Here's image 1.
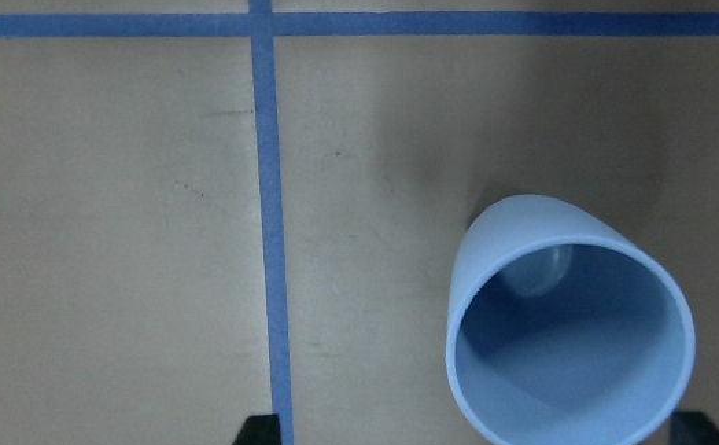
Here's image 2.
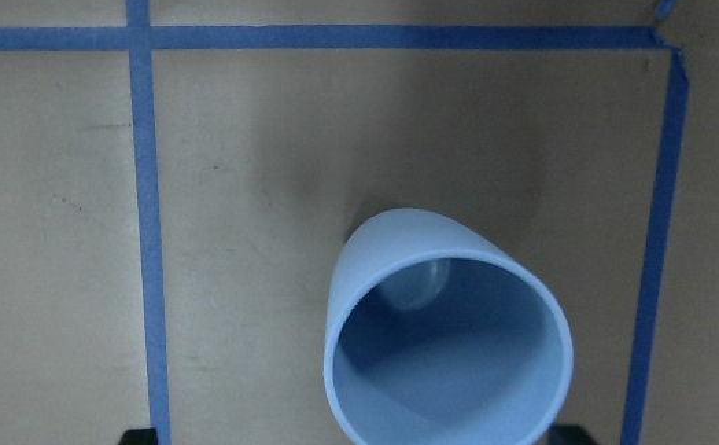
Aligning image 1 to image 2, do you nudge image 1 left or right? left
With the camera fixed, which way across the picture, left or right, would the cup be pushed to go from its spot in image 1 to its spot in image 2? left
